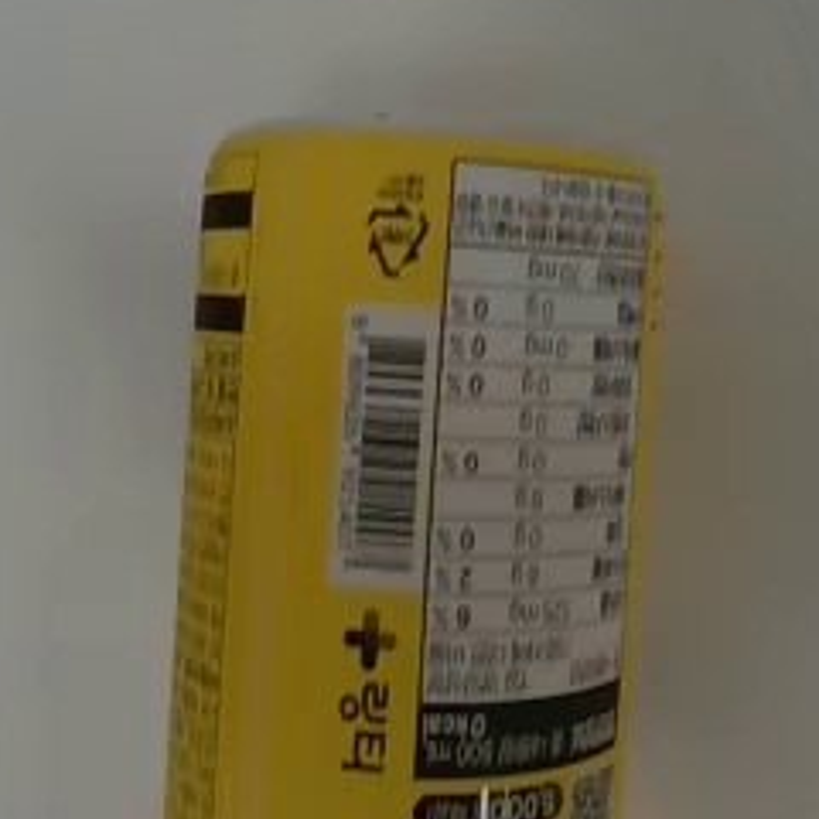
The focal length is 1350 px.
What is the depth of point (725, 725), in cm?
20.6
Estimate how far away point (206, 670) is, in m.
0.17
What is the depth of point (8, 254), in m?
0.25
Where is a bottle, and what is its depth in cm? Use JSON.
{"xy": [404, 810], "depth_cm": 15.8}
